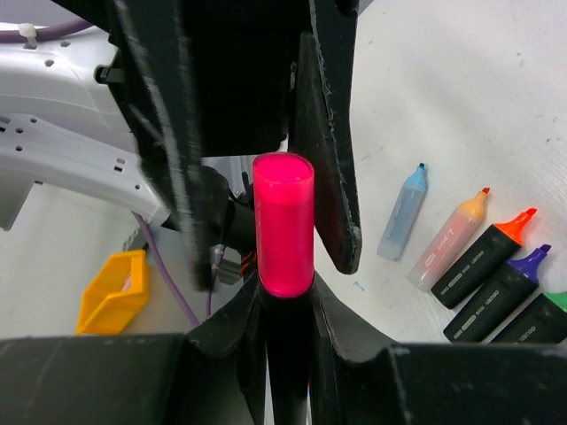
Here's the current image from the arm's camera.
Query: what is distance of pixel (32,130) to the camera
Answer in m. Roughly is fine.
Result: 0.33 metres
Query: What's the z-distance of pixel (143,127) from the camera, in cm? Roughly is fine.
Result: 13 centimetres
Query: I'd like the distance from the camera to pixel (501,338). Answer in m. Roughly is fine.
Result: 0.24 metres
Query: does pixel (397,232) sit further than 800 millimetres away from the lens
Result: no
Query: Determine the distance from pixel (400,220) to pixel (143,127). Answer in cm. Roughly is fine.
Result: 27 centimetres
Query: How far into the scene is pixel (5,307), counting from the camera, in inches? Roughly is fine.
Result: 58 inches
